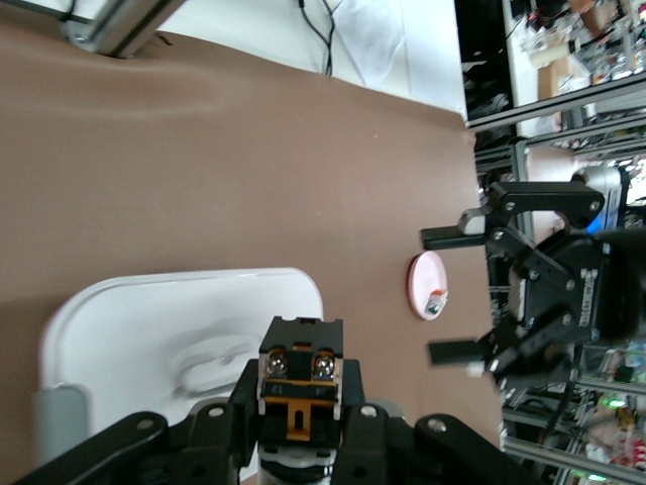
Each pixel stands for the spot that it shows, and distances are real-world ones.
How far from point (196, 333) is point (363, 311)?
0.509 metres

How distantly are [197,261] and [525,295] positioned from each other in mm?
458

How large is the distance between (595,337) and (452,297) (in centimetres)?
96.3

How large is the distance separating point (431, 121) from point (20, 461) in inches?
45.23

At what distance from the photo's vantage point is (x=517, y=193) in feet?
0.822

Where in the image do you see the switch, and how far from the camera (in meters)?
[301, 378], 0.134 meters

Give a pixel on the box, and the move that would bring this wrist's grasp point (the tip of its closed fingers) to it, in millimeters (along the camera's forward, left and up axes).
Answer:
[151,323], offset (209, 157, -12)

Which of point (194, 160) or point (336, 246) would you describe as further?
point (336, 246)

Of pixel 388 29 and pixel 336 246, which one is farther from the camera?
pixel 388 29

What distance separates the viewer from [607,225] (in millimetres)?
287

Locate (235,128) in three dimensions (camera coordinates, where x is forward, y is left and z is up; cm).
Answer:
(64.4, 14.9, 19.5)

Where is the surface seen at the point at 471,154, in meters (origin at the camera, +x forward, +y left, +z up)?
(1.376, -0.514, 0.327)

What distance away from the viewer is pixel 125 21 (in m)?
0.438

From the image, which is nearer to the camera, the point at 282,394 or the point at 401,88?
the point at 282,394

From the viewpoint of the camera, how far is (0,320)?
1.348 ft

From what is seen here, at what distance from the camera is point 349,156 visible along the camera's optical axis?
86.4 centimetres

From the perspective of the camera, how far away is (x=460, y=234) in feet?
0.897

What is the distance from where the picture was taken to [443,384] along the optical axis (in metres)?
1.112

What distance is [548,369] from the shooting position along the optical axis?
0.850 ft
